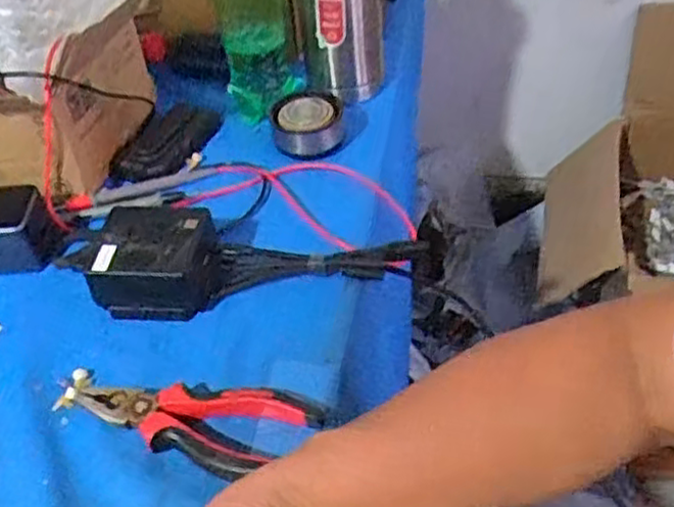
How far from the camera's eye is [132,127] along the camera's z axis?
2.175 ft

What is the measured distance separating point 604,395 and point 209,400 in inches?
9.49

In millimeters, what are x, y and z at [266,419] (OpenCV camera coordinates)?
(-45, 105, 458)

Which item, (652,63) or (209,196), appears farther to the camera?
(652,63)

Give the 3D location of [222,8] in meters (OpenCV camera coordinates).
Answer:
(-0.106, -0.226, 0.695)

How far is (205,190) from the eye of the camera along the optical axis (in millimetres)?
637

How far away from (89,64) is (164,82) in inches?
4.03

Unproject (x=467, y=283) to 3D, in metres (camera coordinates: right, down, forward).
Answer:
(0.198, 0.046, 1.099)

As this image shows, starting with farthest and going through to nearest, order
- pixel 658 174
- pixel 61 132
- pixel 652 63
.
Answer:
pixel 658 174
pixel 652 63
pixel 61 132

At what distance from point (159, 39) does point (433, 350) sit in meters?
0.640

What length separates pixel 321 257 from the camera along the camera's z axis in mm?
557

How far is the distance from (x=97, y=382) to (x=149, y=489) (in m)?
0.102

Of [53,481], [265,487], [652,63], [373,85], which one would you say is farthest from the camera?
[652,63]

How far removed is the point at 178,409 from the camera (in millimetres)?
458

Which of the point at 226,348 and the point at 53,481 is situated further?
the point at 226,348

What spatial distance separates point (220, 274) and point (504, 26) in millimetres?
616

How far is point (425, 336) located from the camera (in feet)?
3.717

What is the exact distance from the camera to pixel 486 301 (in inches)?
43.91

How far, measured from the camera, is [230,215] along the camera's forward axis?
611mm

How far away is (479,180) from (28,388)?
0.745 m

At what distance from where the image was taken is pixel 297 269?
0.554 m

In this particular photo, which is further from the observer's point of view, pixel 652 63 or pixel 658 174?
pixel 658 174

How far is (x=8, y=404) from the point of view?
19.31 inches
